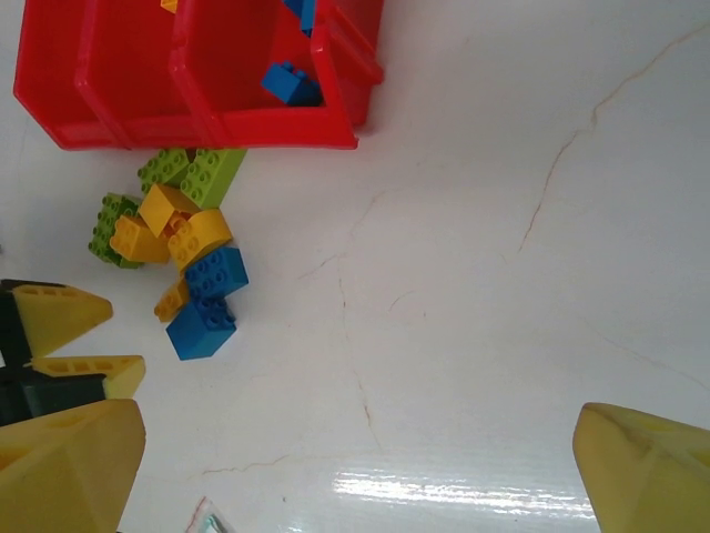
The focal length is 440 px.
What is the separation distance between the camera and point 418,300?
28.2 cm

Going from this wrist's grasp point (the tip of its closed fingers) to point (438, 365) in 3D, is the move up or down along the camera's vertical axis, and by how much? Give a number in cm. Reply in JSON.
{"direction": "down", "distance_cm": 2.8}

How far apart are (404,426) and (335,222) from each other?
0.148m

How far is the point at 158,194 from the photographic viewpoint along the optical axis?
1.221 ft

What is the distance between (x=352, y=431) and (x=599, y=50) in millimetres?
277

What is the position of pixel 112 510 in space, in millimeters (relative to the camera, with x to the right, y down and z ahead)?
(-47, 48, 85)

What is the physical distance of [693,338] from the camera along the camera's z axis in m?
0.211

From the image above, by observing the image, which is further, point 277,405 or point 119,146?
point 119,146

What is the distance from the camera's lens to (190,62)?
11.54 inches

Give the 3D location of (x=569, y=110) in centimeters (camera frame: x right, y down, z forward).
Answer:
(12.3, -8.8, 24.5)

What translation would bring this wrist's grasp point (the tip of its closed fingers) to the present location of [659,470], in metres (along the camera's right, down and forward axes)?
(0.048, -0.001, -0.024)

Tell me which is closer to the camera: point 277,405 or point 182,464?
point 277,405

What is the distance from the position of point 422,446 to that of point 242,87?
11.40 inches

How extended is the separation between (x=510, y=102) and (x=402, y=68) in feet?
0.266

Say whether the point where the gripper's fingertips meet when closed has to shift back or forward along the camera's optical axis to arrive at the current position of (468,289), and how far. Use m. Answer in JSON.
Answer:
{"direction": "forward", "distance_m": 0.173}

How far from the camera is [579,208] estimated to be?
23.9 cm

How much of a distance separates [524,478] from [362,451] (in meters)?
0.104

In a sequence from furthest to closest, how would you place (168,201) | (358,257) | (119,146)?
1. (119,146)
2. (168,201)
3. (358,257)

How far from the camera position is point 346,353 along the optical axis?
306mm

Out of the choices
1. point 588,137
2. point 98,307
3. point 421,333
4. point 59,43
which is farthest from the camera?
point 59,43

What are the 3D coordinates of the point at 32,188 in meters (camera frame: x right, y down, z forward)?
(-0.407, -0.100, 0.548)

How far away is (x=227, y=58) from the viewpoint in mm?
320

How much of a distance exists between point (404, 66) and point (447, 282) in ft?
0.497

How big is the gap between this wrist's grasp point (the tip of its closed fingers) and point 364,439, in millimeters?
218

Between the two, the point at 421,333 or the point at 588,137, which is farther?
the point at 421,333

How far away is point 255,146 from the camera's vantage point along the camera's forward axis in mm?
324

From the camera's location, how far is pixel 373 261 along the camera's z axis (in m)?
0.300
